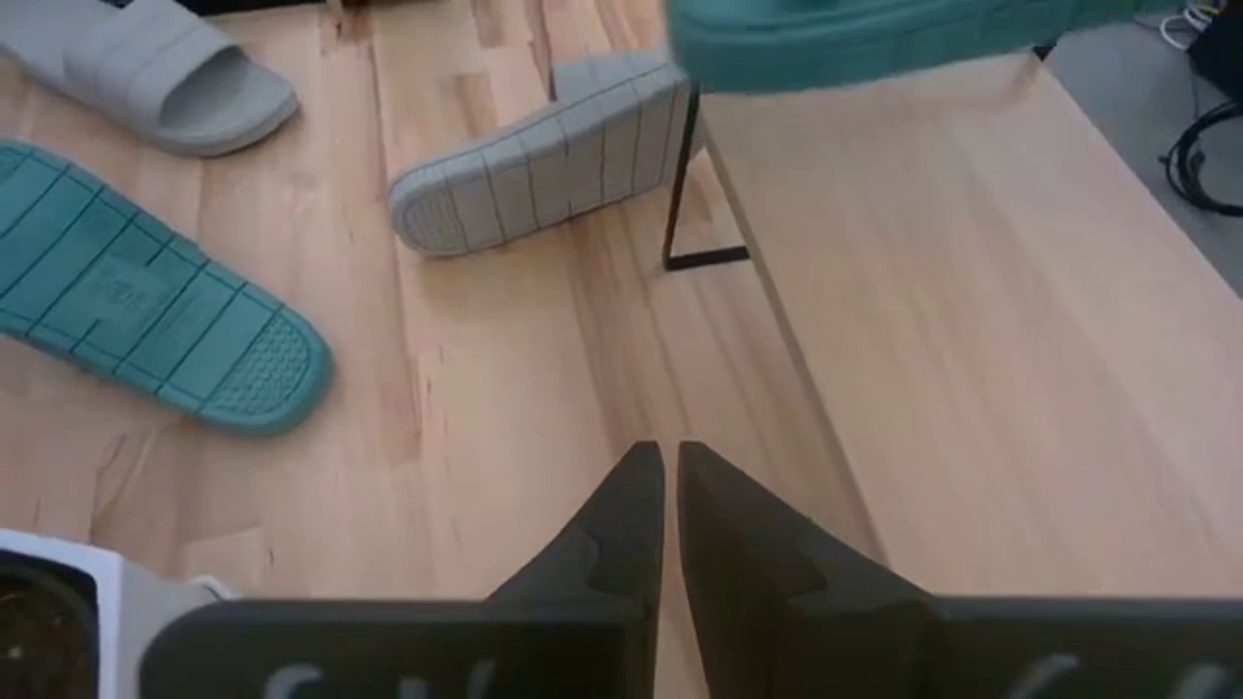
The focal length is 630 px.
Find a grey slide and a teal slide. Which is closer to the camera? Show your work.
Grey slide: pixel (544, 166), depth ≈ 40.2 cm
Teal slide: pixel (148, 292), depth ≈ 36.6 cm
Depths: 36.6 < 40.2
Closer to the camera: teal slide
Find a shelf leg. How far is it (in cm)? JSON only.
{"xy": [707, 257], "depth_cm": 45.6}
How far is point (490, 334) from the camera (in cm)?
42.1
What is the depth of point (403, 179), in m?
0.387
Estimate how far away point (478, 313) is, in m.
0.429
